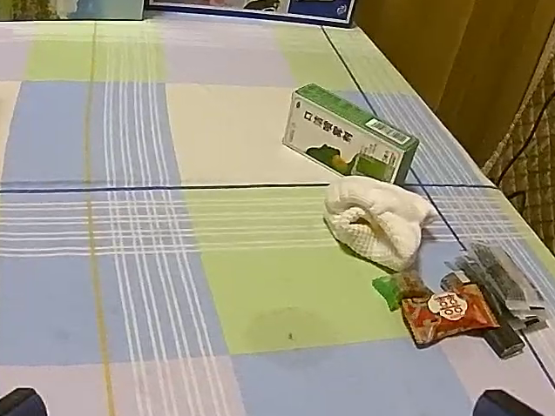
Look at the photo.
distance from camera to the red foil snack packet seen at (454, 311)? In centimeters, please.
Around 44.3 centimeters.
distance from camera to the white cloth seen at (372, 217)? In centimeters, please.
Around 48.2 centimeters.
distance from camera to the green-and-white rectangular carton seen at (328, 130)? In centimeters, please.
Around 56.6 centimeters.
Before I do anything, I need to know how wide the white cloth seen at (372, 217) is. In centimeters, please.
Around 8.1 centimeters.
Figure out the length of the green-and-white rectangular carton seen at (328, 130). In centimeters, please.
Around 11.9 centimeters.
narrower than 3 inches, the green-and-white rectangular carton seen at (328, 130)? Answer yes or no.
Yes.
